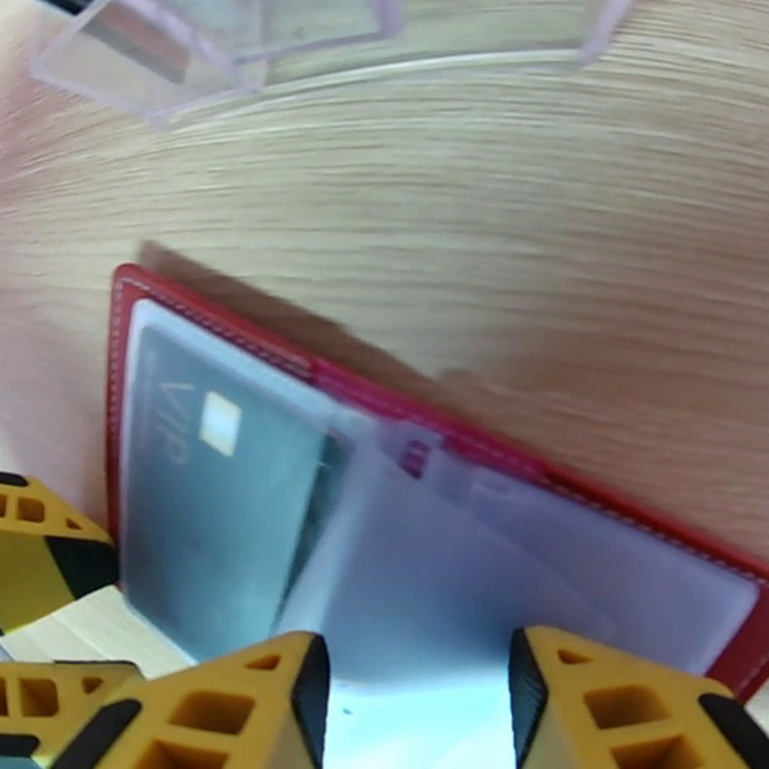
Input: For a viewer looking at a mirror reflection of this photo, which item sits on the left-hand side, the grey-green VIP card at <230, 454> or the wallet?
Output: The wallet.
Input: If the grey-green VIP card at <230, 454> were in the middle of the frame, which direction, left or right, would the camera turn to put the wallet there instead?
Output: Right.
